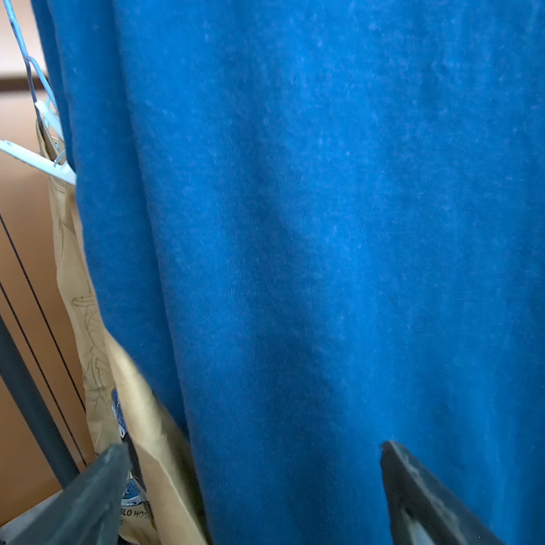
(1) Should the jaws be shifted right to match up with the cloth @ (400, 212)? Yes or no?
Solution: Yes
(2) How far away along the pointing direction is the cloth @ (400, 212) from the gripper fingertips? I need it in inches.
Solution: 2.0 inches
